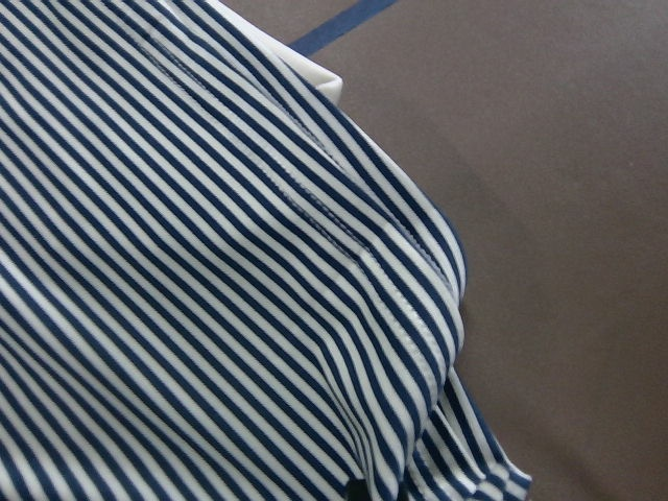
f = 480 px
Is it the case that point x=398, y=118 is closer to the camera than point x=559, y=422? True or false?

false

What is the depth value of point x=567, y=455? No need to be exact.

approx. 16 cm

Say the depth of point x=628, y=44. No need to be exact.

approx. 20 cm

Tell me the distance between the camera and point x=84, y=194. No need to be exact.

approx. 19 cm

What's the z-distance of point x=620, y=395 from the camera? No need to be exact.

approx. 17 cm

If I'm looking through this camera, how far away is point x=646, y=432? No need to be exact.

approx. 16 cm

